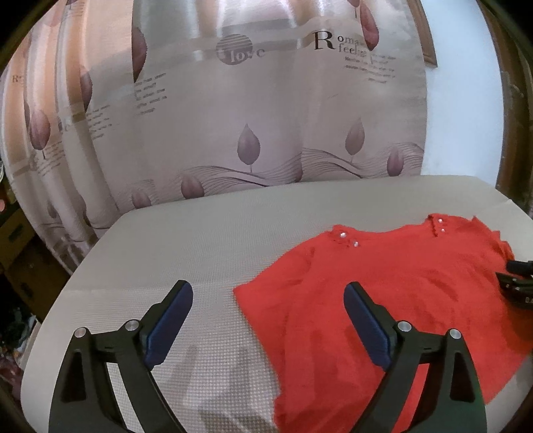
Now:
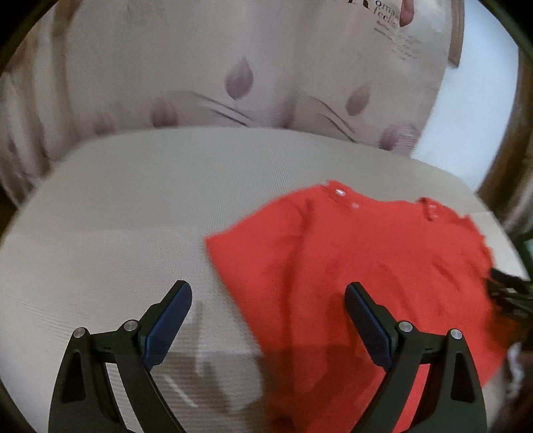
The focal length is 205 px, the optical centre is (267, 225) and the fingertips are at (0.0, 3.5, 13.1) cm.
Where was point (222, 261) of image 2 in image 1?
[241, 306]
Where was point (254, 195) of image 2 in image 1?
[269, 248]
